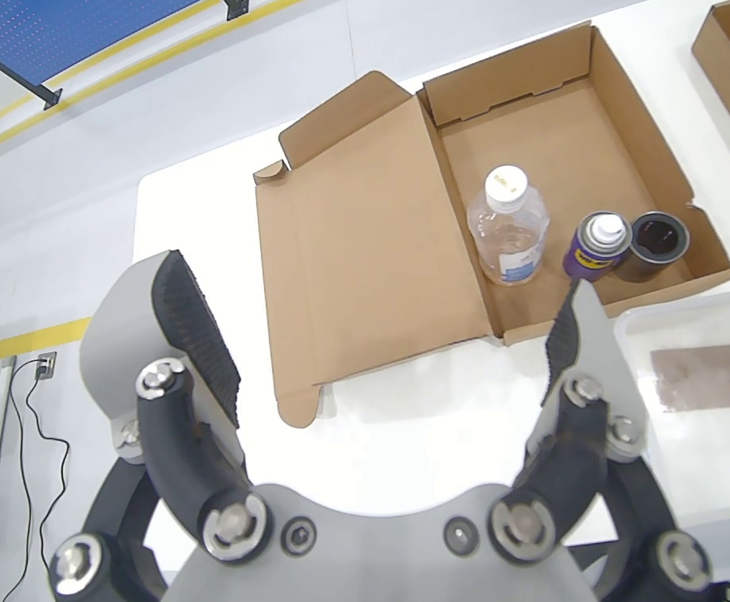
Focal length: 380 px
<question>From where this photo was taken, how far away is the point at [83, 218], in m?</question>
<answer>1.98 m</answer>
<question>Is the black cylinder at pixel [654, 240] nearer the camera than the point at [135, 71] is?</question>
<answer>yes</answer>
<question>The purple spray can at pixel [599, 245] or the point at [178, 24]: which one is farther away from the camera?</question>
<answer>the point at [178, 24]</answer>
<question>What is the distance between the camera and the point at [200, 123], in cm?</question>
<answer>187 cm</answer>
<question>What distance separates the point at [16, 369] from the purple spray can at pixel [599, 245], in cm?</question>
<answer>242 cm</answer>
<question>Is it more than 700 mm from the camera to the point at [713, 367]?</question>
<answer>no</answer>
